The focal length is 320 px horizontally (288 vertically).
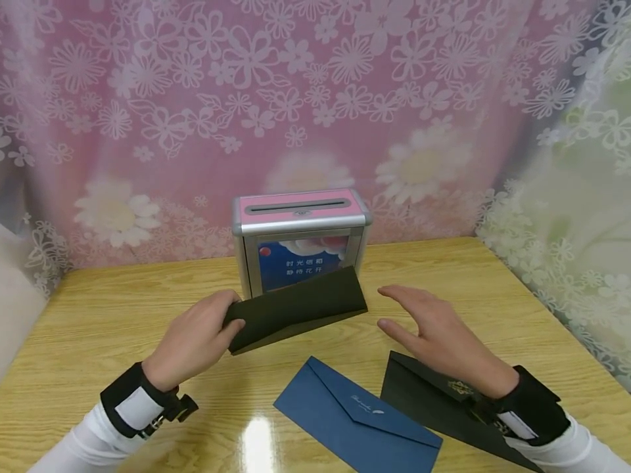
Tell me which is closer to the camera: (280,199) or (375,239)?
(280,199)

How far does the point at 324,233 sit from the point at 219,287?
346 mm

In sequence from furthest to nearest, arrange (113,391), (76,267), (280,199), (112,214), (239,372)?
1. (76,267)
2. (112,214)
3. (239,372)
4. (280,199)
5. (113,391)

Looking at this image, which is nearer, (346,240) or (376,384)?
(346,240)

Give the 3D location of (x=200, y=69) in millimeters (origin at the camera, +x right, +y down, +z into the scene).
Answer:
(-168, -271, 443)

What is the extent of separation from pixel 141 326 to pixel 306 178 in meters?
0.456

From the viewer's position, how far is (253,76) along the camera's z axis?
1.531ft

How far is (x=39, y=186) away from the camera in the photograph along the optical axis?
0.511 m

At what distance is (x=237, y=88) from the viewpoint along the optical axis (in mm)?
472

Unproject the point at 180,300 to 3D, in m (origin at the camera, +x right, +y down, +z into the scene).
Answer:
(-0.281, 0.149, 0.627)

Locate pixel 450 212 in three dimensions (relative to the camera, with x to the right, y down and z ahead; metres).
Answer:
(0.305, -0.062, 0.778)

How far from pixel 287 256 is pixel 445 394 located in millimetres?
353

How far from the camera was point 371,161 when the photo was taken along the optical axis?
25.05 inches

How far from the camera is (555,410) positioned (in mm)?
371

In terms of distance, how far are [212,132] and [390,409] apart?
56.2 centimetres

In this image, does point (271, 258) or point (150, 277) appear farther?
point (150, 277)

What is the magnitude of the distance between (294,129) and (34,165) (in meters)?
0.449

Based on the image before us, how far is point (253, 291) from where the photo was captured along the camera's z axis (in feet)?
1.699

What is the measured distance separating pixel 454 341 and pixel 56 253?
2.479 ft

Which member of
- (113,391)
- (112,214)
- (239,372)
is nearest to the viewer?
(113,391)

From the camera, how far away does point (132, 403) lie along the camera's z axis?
0.298m

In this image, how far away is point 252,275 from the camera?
492 millimetres

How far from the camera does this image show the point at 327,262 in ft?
1.667
